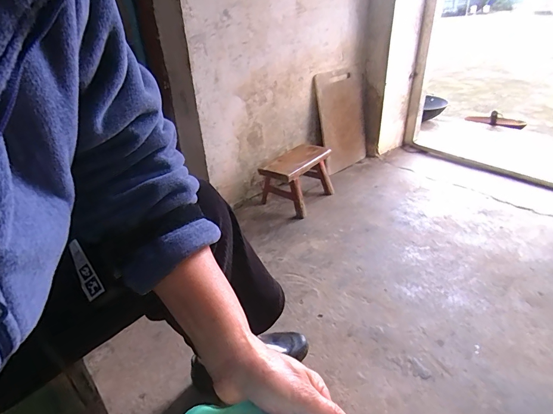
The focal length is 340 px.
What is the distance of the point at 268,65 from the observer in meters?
1.141

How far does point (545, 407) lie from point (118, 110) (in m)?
0.830

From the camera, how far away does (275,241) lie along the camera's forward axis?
3.576 feet

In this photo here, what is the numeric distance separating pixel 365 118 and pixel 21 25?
1.528 m

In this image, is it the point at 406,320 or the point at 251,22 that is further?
the point at 251,22

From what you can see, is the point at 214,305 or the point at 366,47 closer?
the point at 214,305

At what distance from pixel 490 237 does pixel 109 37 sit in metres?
1.157

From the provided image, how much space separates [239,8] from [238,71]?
0.174 metres

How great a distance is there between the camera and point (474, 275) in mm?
915

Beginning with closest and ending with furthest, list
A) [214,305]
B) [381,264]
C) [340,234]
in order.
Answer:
[214,305]
[381,264]
[340,234]

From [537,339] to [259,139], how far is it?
96.3 cm

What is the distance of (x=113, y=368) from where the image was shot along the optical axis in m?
0.726

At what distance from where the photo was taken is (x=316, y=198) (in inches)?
51.02

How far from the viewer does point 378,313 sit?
830mm

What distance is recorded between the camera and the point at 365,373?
0.685 m

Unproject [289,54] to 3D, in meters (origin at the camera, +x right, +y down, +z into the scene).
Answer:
(0.046, -0.522, 1.168)

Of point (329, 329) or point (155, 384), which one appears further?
point (329, 329)

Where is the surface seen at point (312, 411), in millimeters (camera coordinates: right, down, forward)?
(28, 160, 267)

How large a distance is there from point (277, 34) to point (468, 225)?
2.865 ft

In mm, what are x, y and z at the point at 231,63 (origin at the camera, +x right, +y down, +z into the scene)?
(-137, -440, 1044)

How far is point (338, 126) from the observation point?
1432 mm

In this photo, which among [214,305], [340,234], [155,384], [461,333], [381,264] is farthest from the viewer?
[340,234]

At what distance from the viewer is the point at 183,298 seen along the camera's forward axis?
1.016 feet
